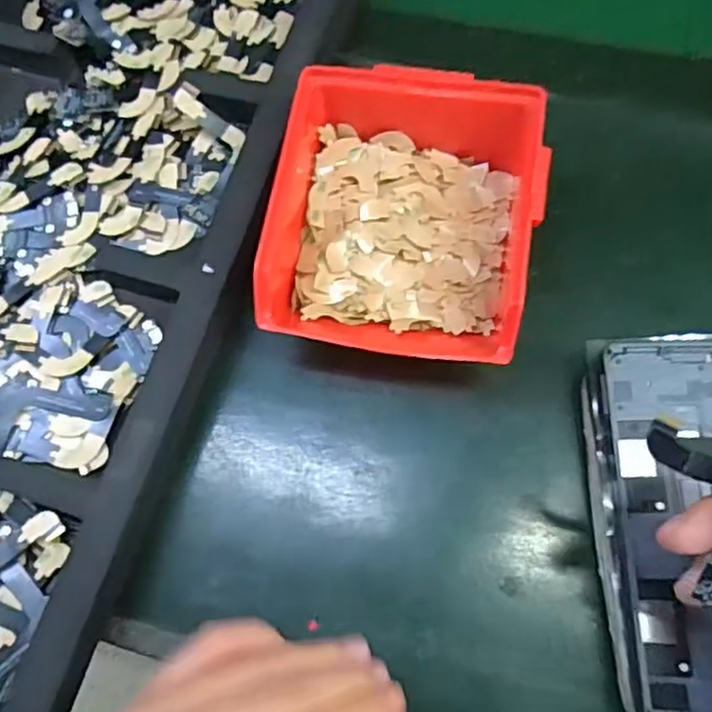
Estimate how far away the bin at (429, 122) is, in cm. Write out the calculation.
Endpoints: (429, 68), (374, 352)
Physical size ≈ 14.7 cm
Size in pixels = √((429 − 374)² + (352 − 68)²) = 289 px
Focal length ≈ 670 px
Depth = focal length × physical size ÷ size in pixels = 670 × 14.7 ÷ 289 = 34.1 cm
